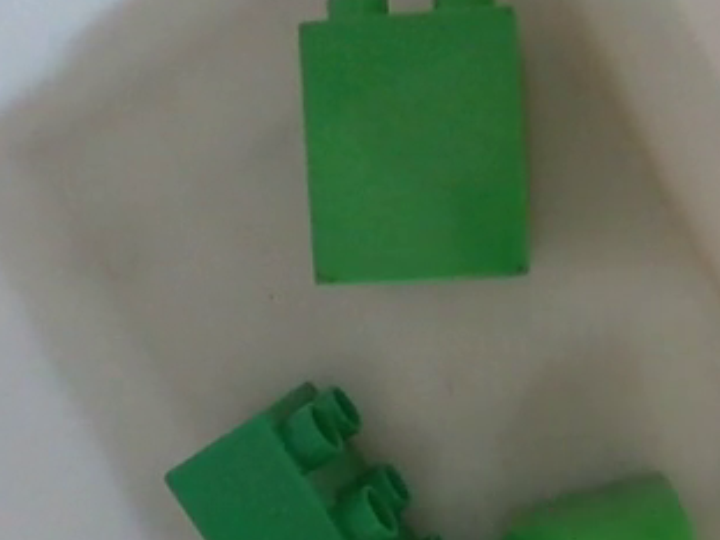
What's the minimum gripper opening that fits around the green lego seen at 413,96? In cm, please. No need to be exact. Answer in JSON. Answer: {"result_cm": 3}
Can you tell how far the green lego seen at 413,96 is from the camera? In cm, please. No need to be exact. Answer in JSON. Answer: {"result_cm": 13}
